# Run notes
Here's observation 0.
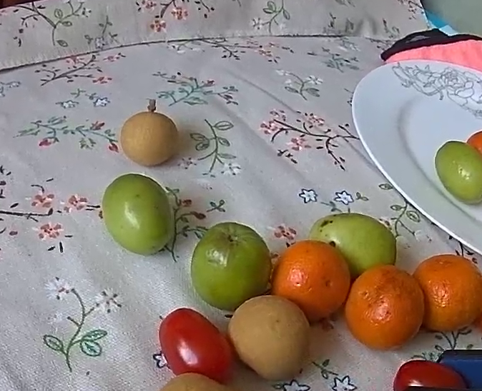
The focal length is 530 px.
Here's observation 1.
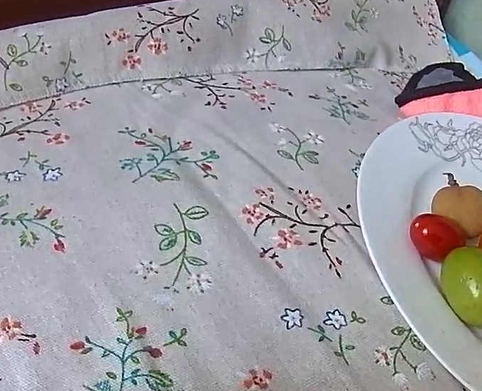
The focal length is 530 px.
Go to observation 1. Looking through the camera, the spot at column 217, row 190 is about 248 millimeters away.
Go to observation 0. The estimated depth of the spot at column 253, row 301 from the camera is 179 millimeters.
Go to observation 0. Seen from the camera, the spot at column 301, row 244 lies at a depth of 197 millimeters.
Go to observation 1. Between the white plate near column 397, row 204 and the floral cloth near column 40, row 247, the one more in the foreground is the floral cloth.
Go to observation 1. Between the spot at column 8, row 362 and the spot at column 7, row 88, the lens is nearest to the spot at column 8, row 362.
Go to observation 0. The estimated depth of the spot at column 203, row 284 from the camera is 185 millimeters.
